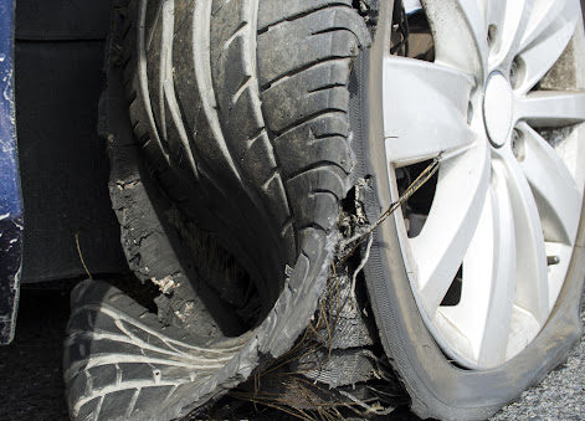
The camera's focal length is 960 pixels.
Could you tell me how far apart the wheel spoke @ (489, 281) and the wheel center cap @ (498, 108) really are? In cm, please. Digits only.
15.2
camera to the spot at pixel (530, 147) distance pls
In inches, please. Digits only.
36.1
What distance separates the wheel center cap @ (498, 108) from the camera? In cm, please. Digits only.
84.0
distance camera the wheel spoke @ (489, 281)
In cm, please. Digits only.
81.3
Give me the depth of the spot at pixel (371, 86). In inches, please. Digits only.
27.1
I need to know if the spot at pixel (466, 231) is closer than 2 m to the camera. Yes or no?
Yes
